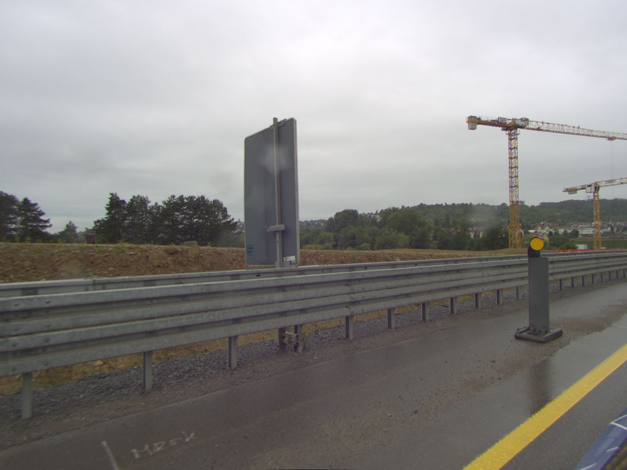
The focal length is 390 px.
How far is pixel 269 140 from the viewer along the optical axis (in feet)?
19.2

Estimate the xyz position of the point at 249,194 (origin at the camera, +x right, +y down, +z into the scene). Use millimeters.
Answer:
(-1030, -631, 6172)

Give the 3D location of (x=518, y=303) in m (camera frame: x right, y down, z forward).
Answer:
(4.70, 1.51, 8.99)

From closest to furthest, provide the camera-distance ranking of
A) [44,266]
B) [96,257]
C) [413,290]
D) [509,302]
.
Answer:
[413,290]
[509,302]
[44,266]
[96,257]

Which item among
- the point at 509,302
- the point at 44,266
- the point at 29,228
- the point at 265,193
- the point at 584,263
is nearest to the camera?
the point at 265,193

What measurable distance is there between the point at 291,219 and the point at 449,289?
3.78 meters

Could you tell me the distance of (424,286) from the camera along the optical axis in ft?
22.7

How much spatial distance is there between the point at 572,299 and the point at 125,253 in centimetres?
1188

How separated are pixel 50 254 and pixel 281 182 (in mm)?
8153

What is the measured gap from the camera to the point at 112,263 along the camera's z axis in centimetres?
1079

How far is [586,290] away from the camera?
11.1m

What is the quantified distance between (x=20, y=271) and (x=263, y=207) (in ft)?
24.5

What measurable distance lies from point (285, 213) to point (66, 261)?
741cm

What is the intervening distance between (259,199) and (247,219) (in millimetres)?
420

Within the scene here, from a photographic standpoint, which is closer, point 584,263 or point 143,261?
point 143,261

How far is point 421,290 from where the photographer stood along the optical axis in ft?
22.5

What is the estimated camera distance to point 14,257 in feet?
31.9

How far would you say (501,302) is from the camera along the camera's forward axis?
9.18m

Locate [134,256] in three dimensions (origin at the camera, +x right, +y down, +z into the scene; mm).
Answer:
(-5290, 600, 11455)

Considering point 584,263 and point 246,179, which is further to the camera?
point 584,263

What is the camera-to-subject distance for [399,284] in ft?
21.2

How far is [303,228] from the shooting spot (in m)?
5.39

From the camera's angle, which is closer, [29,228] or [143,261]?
[143,261]
